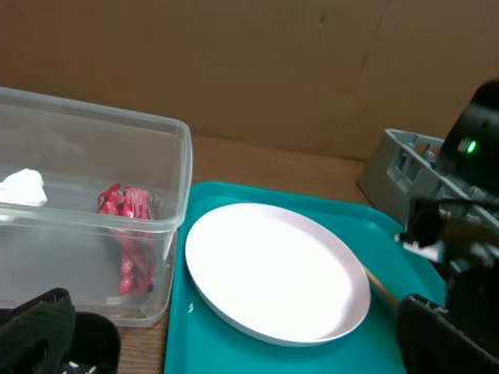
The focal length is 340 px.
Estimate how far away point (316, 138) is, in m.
0.646
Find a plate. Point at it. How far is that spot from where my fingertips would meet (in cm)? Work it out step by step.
Where the fingertips would meet: at (233, 307), depth ≈ 9.5 cm
Plate: at (279, 273), depth ≈ 34.3 cm
Ahead = object depth - fingertip depth = 34.3 - 9.5 = 24.8 cm
Right of the fingertips ≈ 4.3 cm
Down from the fingertips ≈ 5.3 cm
Distance = √(ahead² + right² + down²) = √(24.8² + 4.3² + 5.3²) = 25.7 cm
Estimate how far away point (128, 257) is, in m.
0.234
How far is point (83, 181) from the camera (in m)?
0.388
